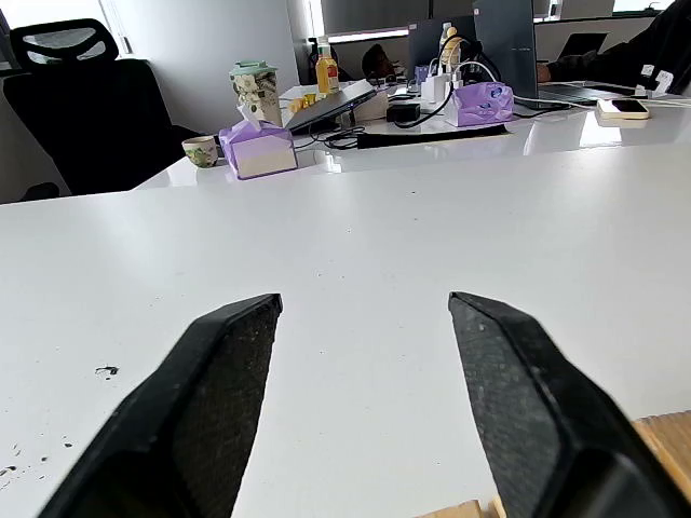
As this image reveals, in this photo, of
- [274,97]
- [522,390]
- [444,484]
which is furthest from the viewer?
[274,97]

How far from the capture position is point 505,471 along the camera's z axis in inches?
2.62

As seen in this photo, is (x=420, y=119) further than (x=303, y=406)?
Yes

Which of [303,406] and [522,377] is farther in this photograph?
[303,406]

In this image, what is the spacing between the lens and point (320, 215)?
421 mm

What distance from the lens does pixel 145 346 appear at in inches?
9.29

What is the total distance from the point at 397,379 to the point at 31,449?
20.3 centimetres

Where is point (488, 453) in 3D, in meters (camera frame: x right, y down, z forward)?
(0.031, 0.040, 0.075)

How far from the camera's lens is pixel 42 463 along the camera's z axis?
0.17 m

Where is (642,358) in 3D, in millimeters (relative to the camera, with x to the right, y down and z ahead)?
(171, 47, 194)

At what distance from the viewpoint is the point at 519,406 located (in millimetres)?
61

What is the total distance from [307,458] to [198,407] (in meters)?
0.12

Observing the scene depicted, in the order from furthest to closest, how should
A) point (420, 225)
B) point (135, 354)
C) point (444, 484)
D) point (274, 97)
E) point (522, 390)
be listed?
point (274, 97) > point (420, 225) > point (135, 354) > point (444, 484) > point (522, 390)

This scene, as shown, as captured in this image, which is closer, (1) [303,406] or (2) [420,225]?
(1) [303,406]

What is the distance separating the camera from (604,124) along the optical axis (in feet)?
2.19

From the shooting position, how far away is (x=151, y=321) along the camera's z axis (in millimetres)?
261

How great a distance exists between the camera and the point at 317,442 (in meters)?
0.16

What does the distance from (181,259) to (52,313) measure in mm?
113

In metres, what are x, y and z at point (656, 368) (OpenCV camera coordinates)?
(0.174, 0.051, 0.188)

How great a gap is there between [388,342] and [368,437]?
0.228 feet

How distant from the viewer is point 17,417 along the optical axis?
7.45 inches

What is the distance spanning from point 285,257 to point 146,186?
427 mm

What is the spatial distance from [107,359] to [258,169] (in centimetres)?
44.3
